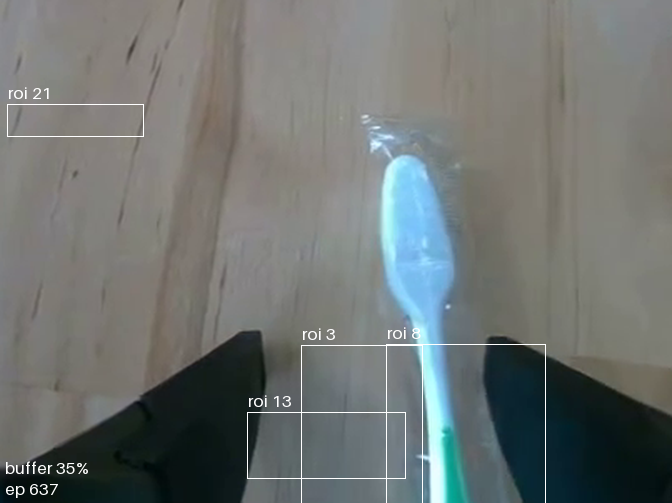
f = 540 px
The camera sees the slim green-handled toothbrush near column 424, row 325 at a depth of 11 cm.
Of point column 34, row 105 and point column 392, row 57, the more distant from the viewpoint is point column 392, row 57.
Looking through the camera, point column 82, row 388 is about 9 cm away.
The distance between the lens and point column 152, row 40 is 11 cm.
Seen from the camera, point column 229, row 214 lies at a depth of 11 cm.
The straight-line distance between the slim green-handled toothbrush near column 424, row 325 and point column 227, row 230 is 4 cm.
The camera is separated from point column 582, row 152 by 13 cm.
